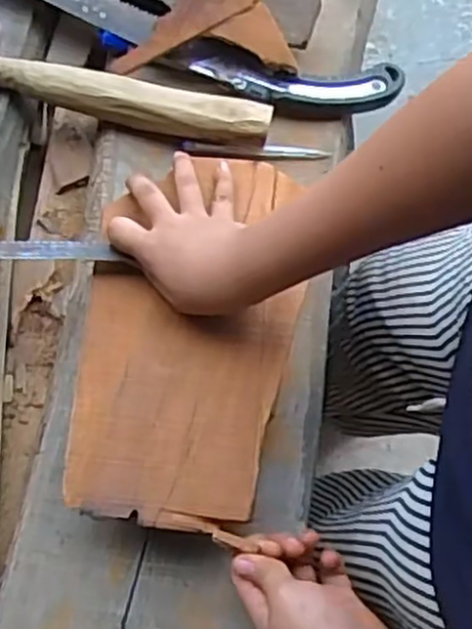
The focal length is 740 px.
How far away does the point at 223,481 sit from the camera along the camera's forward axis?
0.532 meters

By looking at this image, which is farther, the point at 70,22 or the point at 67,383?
the point at 70,22

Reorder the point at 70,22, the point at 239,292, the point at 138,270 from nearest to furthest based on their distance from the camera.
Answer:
the point at 239,292 → the point at 138,270 → the point at 70,22

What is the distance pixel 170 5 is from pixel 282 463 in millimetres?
427

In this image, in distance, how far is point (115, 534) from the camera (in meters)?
0.574

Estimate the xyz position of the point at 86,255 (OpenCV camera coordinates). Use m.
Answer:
(-0.114, -0.045, 0.557)

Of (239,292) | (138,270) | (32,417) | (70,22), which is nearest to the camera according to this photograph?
(239,292)

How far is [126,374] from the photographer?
1.786 ft

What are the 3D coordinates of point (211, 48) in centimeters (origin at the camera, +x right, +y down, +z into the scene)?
(-2.3, -24.7, 68.2)

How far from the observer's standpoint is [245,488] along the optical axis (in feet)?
1.746

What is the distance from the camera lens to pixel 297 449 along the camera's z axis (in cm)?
60.8

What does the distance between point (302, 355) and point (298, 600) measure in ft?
0.730

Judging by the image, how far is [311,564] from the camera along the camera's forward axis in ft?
1.756

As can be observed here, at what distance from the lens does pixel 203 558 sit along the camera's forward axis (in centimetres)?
57.6

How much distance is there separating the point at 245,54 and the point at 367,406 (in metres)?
0.464

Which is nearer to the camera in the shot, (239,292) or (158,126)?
(239,292)

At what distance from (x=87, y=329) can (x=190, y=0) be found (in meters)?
0.325

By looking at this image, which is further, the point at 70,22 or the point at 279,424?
the point at 70,22

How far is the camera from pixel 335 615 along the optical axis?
0.455 metres

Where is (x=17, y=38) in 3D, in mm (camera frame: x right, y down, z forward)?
(-211, -266, 695)

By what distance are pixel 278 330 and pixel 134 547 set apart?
20.1cm

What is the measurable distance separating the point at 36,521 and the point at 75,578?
0.053 metres

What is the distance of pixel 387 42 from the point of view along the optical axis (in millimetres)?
1529
